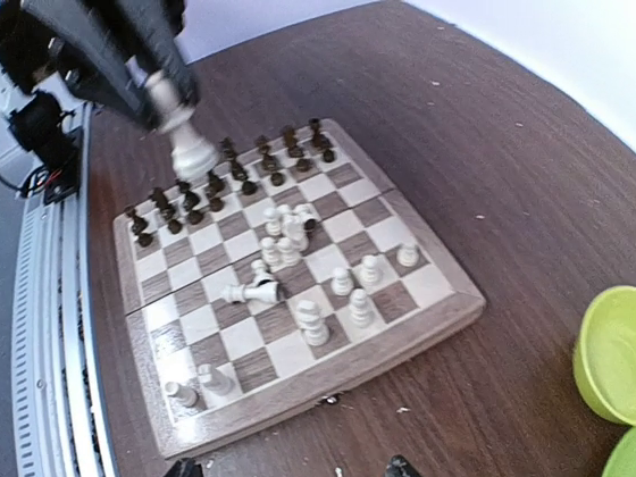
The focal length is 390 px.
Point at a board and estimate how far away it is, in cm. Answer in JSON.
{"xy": [183, 328], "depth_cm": 32.6}
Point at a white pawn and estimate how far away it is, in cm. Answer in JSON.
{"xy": [360, 309], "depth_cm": 28.4}
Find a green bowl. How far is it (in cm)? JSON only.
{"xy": [608, 357], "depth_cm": 23.9}
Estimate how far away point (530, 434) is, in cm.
23.8
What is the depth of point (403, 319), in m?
0.289
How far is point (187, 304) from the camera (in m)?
0.339
